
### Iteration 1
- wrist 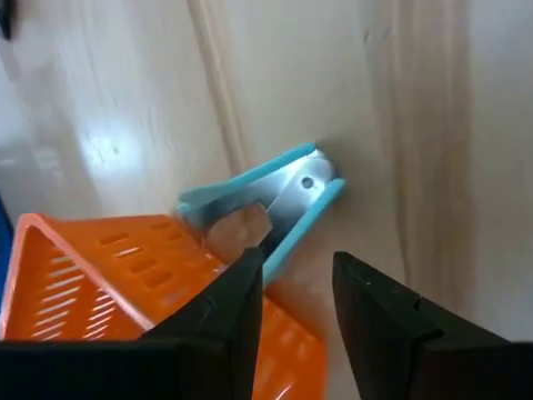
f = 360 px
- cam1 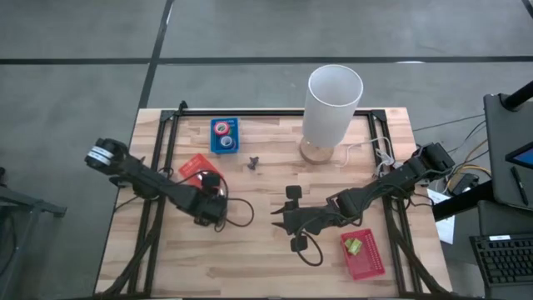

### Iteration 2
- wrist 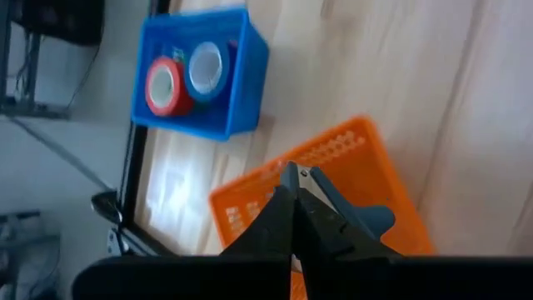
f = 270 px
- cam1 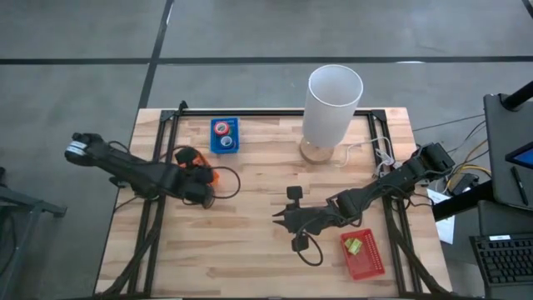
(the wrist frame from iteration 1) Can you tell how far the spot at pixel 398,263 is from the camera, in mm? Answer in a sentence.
The spot at pixel 398,263 sits about 118 millimetres away.
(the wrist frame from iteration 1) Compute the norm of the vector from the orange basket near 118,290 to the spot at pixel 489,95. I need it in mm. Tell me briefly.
113 millimetres
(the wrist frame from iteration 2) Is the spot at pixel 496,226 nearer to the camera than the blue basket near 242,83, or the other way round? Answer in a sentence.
The spot at pixel 496,226 is closest.
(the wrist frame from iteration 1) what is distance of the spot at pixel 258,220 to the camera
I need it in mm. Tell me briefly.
About 134 millimetres.
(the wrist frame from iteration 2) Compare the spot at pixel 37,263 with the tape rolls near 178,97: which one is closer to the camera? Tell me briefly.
The tape rolls near 178,97, it seems.
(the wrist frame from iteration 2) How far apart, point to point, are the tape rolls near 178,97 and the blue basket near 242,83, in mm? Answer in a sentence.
I get 79 millimetres.
